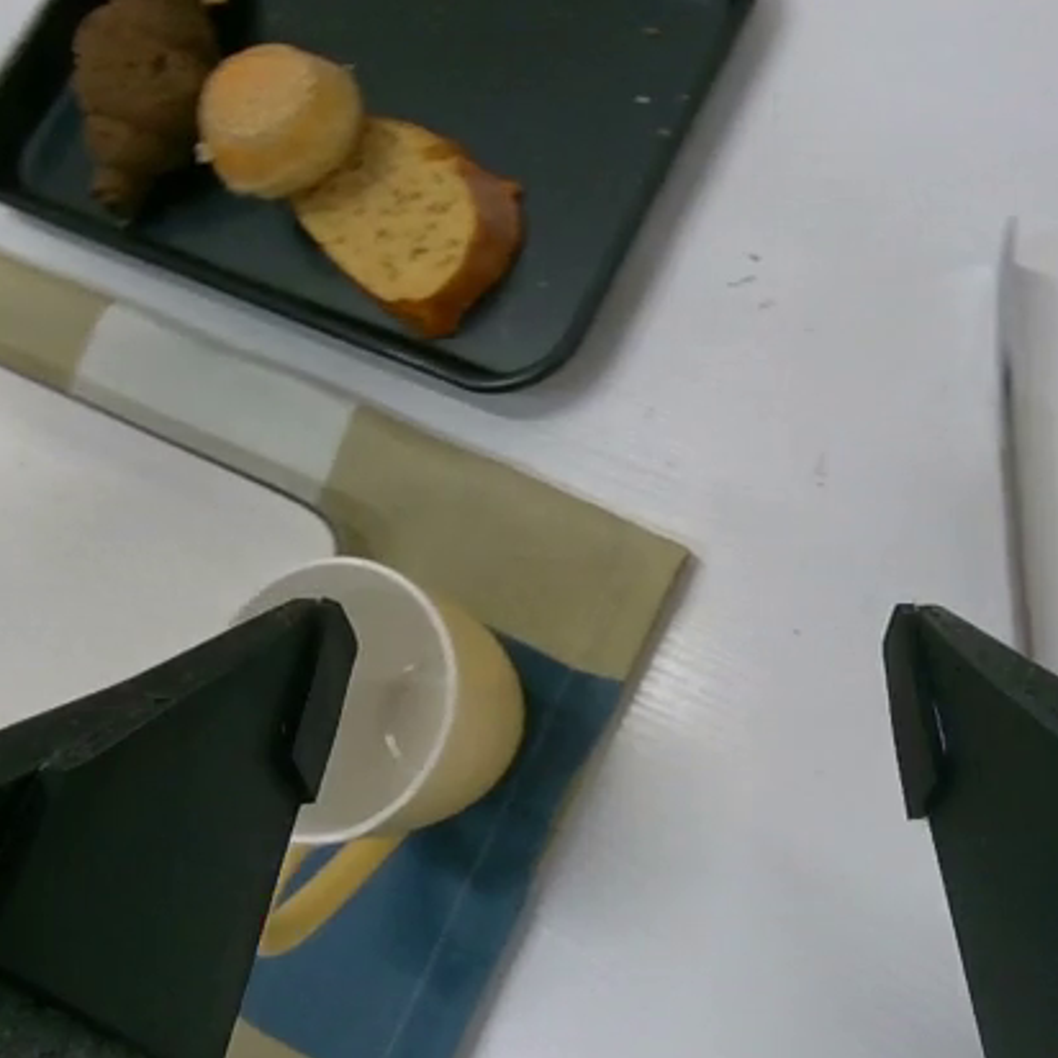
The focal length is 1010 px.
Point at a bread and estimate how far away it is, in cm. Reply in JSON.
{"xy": [419, 227], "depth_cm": 41.8}
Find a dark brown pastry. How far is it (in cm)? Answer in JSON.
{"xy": [147, 52], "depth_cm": 43.6}
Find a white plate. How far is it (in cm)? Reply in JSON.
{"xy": [16, 553], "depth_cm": 42.2}
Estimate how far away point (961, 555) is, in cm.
36.2
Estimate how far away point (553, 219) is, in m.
0.433
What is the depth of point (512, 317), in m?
0.423
